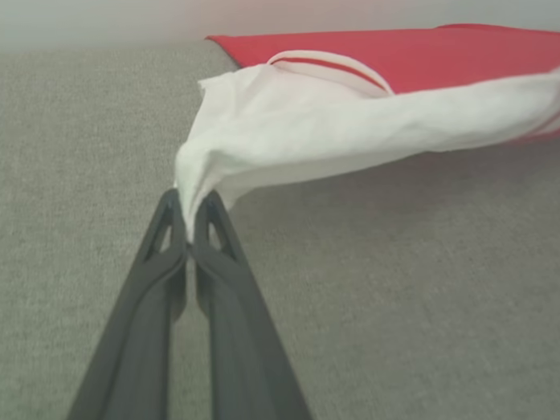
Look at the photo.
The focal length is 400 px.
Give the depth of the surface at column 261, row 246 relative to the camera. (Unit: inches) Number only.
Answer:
7.9
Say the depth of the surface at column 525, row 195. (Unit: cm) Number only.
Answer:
25.7
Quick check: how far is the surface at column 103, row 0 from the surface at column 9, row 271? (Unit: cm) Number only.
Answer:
36.8
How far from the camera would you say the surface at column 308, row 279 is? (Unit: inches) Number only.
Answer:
7.6
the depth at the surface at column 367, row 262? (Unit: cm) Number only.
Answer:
20.6
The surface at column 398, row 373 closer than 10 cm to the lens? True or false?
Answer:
False
